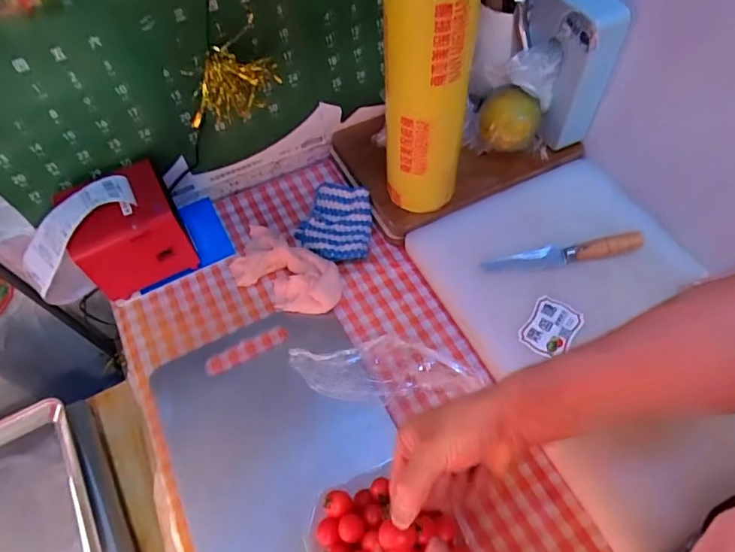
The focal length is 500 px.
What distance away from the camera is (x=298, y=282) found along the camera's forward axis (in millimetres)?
659

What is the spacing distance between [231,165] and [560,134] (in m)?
0.49

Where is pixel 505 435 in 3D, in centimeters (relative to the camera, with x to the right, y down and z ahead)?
(10.4, 11.9, 37.7)

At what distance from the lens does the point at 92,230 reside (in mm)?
605

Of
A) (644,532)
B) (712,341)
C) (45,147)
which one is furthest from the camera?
(45,147)

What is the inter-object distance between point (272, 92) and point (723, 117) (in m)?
0.79

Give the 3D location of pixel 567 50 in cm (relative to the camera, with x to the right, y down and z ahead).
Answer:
(26.1, -29.4, 65.5)

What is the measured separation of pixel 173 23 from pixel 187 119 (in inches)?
4.90

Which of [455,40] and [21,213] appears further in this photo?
[21,213]

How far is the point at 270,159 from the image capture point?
31.38 inches

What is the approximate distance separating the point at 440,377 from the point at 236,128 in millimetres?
457

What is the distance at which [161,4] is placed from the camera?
583 mm

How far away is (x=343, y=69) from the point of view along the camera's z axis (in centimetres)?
75.8

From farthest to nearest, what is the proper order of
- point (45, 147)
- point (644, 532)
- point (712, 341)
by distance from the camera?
point (45, 147)
point (644, 532)
point (712, 341)

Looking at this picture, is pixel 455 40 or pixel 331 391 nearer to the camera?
pixel 455 40

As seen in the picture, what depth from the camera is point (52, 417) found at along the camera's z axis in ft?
2.12

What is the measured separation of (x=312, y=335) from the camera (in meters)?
0.65

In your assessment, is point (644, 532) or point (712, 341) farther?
point (644, 532)

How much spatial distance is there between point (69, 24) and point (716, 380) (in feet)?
2.30

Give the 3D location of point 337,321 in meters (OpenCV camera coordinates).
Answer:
(-0.039, 0.060, 0.658)

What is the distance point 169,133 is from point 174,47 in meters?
0.11

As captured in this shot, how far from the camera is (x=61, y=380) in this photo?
881 millimetres

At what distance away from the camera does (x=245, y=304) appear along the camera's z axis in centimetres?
68.1
